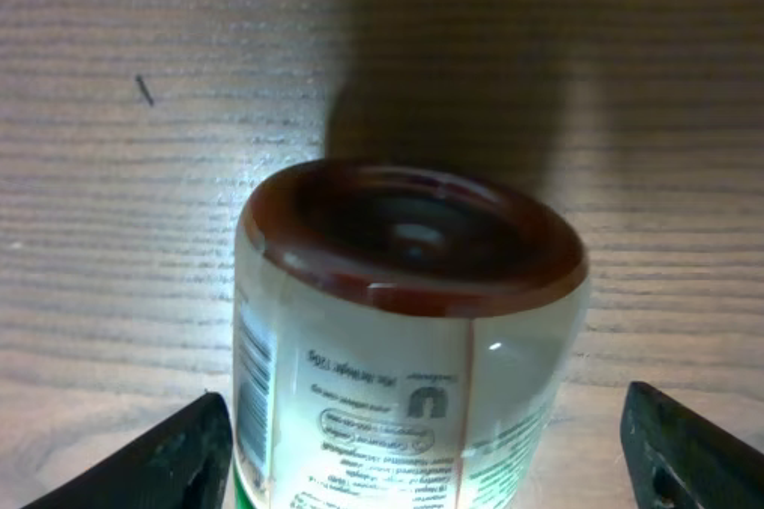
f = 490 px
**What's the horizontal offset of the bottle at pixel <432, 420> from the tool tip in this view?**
Relative to the jaws, the side-to-side position of the bottle at pixel <432, 420> is 0.3 centimeters right.

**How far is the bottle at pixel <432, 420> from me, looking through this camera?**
From the viewpoint of this photo, the bottle at pixel <432, 420> is 7.1 centimeters away.

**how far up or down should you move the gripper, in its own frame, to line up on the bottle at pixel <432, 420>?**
For the arm to point straight at the bottle at pixel <432, 420>, its up/down shift in the gripper's own frame is 2.0 centimeters up.

